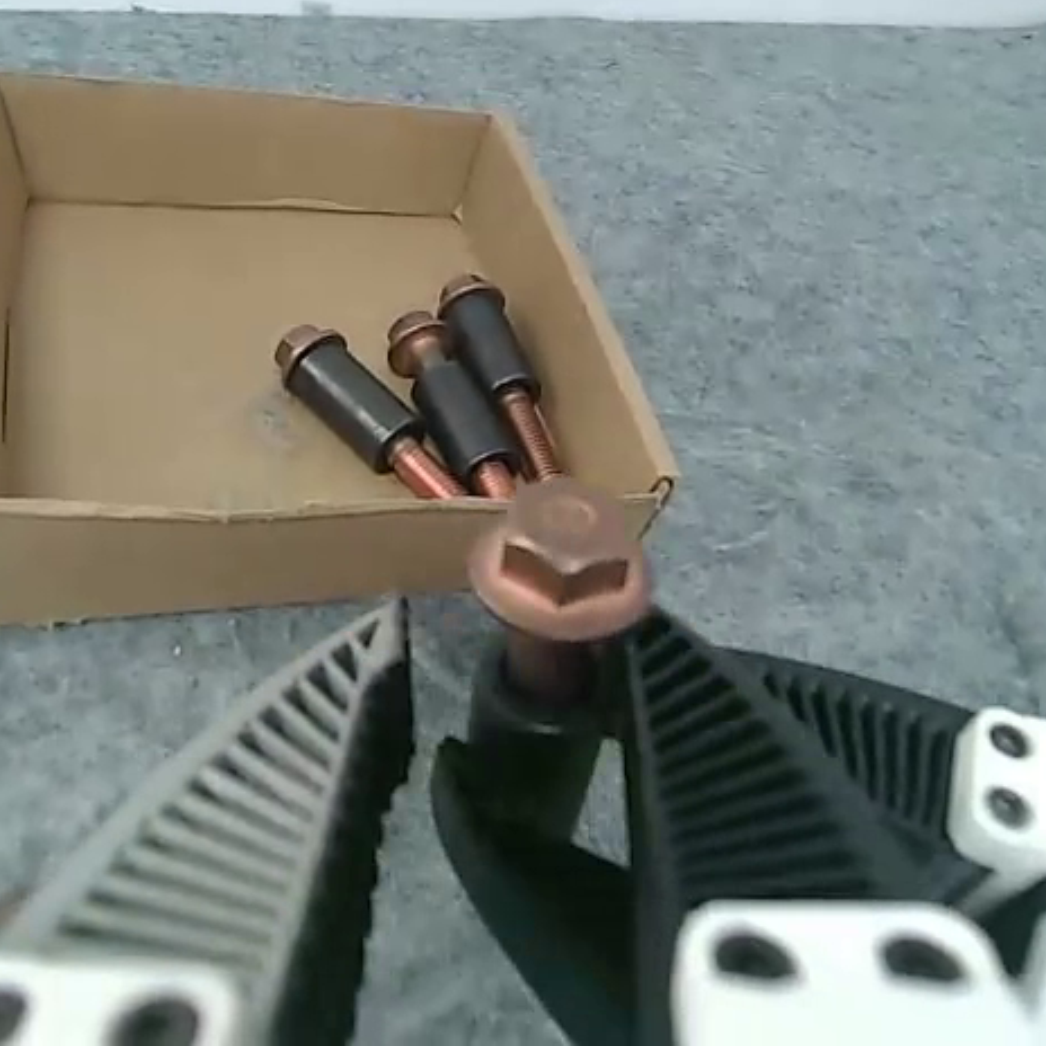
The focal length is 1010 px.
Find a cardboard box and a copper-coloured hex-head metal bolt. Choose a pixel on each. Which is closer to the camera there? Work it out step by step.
Cardboard box: at (140, 233), depth: about 30.1 cm
Copper-coloured hex-head metal bolt: at (557, 571), depth: about 10.9 cm
Compare the depths: 10.9 < 30.1
Closer to the camera: copper-coloured hex-head metal bolt
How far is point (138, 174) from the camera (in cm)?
30.2
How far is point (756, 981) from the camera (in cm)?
7.3
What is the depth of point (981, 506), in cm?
30.1
